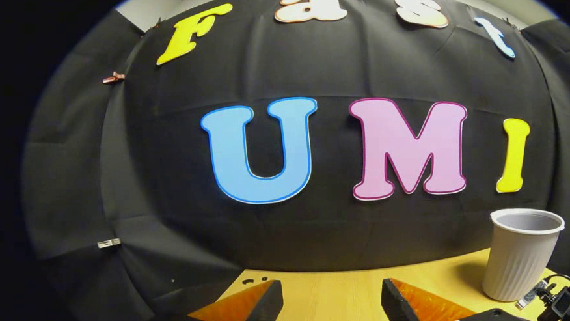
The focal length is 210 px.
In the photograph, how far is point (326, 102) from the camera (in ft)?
1.682

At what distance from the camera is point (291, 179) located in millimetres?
541

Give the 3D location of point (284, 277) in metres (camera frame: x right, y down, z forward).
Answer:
(-0.019, 0.448, 0.613)

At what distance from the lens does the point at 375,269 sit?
1.838 ft

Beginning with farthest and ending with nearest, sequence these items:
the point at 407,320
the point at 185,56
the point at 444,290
1. the point at 185,56
2. the point at 444,290
3. the point at 407,320

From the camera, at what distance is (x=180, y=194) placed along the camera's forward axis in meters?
0.601

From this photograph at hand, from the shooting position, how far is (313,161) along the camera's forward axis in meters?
0.531

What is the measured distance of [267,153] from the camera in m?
0.545

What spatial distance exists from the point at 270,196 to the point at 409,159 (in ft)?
1.304

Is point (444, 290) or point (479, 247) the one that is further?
point (479, 247)

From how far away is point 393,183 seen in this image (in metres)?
0.505

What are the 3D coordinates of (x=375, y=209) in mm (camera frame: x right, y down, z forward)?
(250, 154, 524)

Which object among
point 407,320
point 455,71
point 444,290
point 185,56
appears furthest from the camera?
point 185,56

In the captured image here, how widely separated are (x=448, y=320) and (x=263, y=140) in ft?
1.758

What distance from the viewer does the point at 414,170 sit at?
49.0 cm

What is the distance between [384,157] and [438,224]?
0.326 m

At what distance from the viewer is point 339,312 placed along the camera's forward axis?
0.387m

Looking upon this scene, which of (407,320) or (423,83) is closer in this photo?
(407,320)

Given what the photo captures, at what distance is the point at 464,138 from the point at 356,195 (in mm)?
410

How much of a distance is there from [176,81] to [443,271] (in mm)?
1130

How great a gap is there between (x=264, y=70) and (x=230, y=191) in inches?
15.29

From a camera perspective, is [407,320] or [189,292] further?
[189,292]

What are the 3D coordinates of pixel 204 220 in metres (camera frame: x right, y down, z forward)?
(-0.263, 0.202, 0.603)
